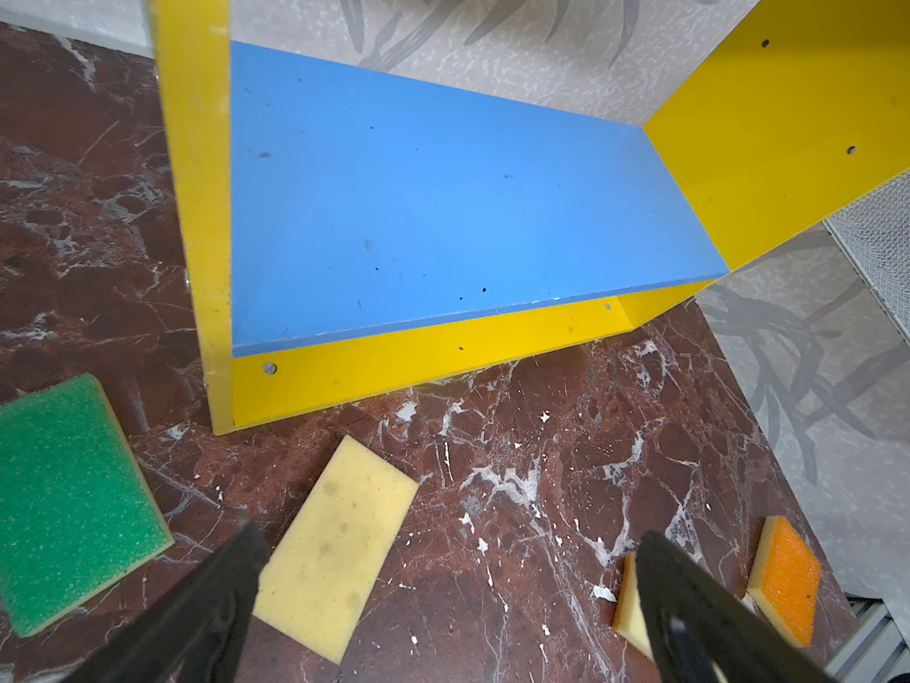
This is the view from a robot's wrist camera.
<question>If the pale yellow sponge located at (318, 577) had to be moved to sit on the centre marker, should it go left or right?</question>
<answer>right</answer>
<question>Which way should the gripper move sideways to bump into the pale yellow sponge, right or left, from the camera's view?</question>
<answer>left</answer>
